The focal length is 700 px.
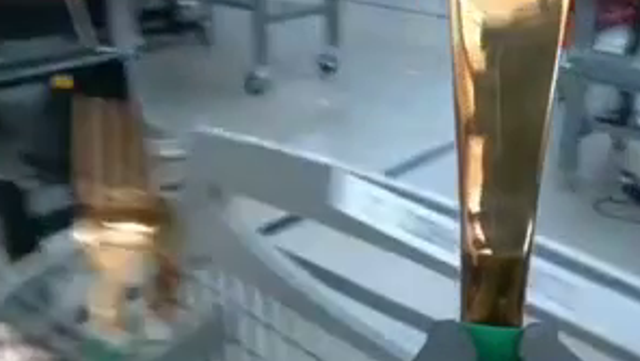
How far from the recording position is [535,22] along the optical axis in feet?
0.269

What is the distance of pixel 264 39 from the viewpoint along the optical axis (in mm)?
3900

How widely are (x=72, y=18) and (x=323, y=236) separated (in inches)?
122.39

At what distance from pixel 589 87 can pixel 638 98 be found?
0.273 metres

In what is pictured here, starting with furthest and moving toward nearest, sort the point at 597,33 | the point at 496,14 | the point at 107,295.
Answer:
the point at 597,33, the point at 107,295, the point at 496,14

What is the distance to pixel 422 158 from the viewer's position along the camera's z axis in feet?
9.376

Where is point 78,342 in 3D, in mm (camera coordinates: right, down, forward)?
(-87, 60, 267)

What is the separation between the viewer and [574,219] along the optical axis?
239.2 centimetres

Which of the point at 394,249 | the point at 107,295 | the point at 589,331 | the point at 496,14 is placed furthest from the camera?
the point at 107,295

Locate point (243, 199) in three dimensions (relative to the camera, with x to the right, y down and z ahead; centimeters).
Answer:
(-2.5, 0.7, 24.2)

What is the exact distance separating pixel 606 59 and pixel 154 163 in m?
2.461

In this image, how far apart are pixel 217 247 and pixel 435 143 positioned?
9.225ft

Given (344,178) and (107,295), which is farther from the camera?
(107,295)

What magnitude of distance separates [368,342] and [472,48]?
5.70 inches

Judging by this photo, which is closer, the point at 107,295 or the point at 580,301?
the point at 580,301

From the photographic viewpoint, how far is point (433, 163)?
110.49 inches

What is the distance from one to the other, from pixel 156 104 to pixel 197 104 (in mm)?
199

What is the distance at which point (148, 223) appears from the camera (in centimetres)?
27.4

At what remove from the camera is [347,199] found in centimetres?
19.9

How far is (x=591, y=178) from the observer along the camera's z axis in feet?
8.921

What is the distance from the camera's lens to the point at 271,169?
0.224 metres

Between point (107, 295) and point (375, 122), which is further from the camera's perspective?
point (375, 122)

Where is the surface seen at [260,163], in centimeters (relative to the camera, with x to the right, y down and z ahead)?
(-1.8, -0.5, 22.8)
